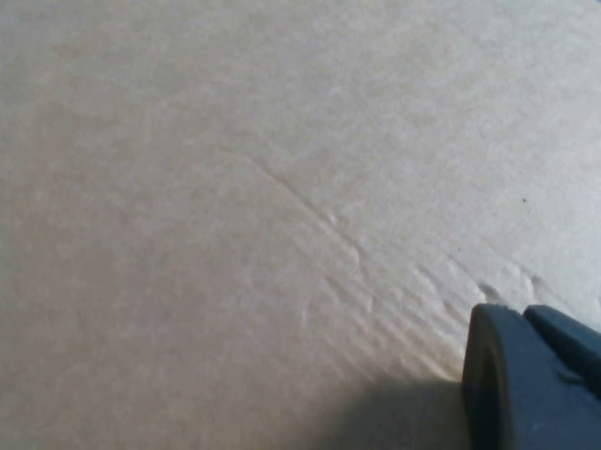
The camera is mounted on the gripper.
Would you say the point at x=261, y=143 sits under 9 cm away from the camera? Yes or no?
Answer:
No.
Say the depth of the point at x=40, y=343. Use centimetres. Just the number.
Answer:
12.0
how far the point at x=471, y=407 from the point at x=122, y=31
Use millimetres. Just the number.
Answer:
142
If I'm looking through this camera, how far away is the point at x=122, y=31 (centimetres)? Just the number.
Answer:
17.3
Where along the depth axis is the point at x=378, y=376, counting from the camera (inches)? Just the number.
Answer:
5.2
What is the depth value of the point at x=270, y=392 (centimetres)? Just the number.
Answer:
12.5
